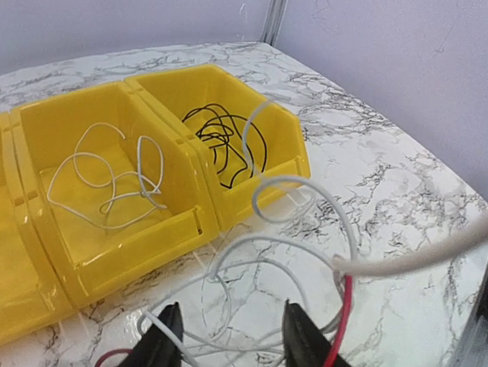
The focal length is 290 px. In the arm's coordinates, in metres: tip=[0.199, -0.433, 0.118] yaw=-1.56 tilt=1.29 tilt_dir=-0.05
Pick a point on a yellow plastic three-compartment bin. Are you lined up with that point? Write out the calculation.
Yellow plastic three-compartment bin: pixel (94, 260)
Where the gripper would land if lowered vertically: (201, 365)
Error right in the picture ≈ -0.074 m
Error up in the picture ≈ 0.048 m
Picture right, in the arm's axes = (cos(yaw), sin(yaw)) = (cos(-1.56), sin(-1.56)) = (0.011, -1.000)
Picture up, in the arm's axes = (-sin(yaw), cos(yaw)) = (1.000, 0.011)
Move = error right * picture right + error up * picture up = -0.074 * (0.011, -1.000) + 0.048 * (1.000, 0.011) = (0.047, 0.075) m
Target = tip + move = (0.199, -0.433) + (0.047, 0.075) = (0.246, -0.358) m
Distance to move = sqrt(0.047^2 + 0.075^2) = 0.089 m
Lined up (within 0.02 m)? 0.089 >= 0.02, so no
